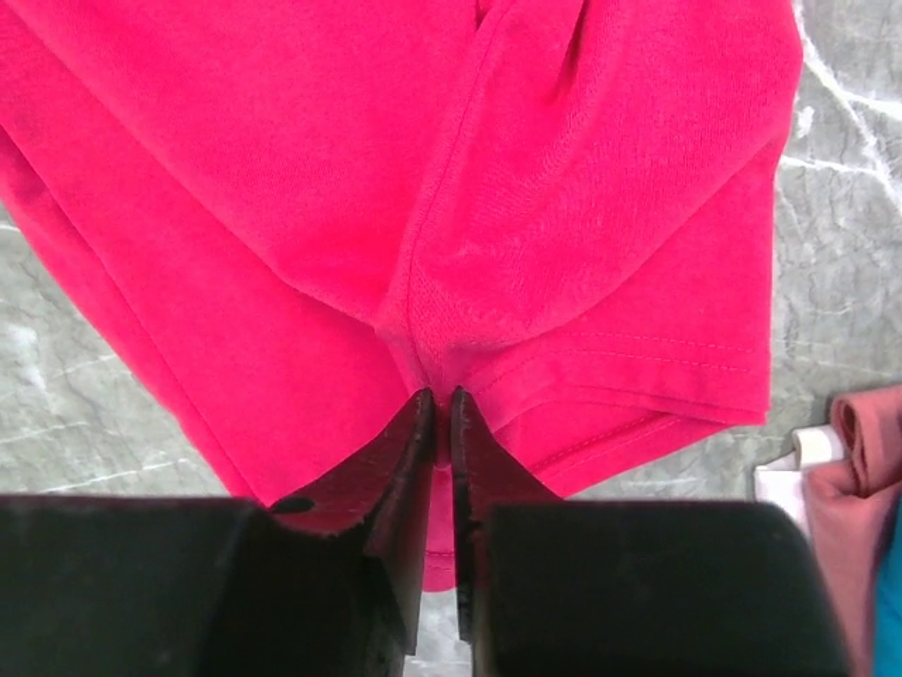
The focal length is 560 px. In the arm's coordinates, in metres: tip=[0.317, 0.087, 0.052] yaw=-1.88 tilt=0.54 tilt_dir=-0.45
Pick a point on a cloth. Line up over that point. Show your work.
Cloth: at (317, 210)
Going straight down, the gripper lands at: (441, 389)
Error right in the image ≈ -0.033 m
Error up in the image ≈ 0.048 m
Image right, in the arm's axes = (cos(yaw), sin(yaw)) = (cos(-1.88), sin(-1.88)) = (-0.304, -0.953)
Image up, in the arm's axes = (-sin(yaw), cos(yaw)) = (0.953, -0.304)
Move = error right × image right + error up × image up = -0.033 × (-0.304, -0.953) + 0.048 × (0.953, -0.304) = (0.056, 0.017) m
Goal = tip + move = (0.317, 0.087) + (0.056, 0.017) = (0.373, 0.104) m
Length of the move = √(0.056² + 0.017²) = 0.059 m
Lined up before moving (within 0.02 m)? 0.059 ≥ 0.02, so no
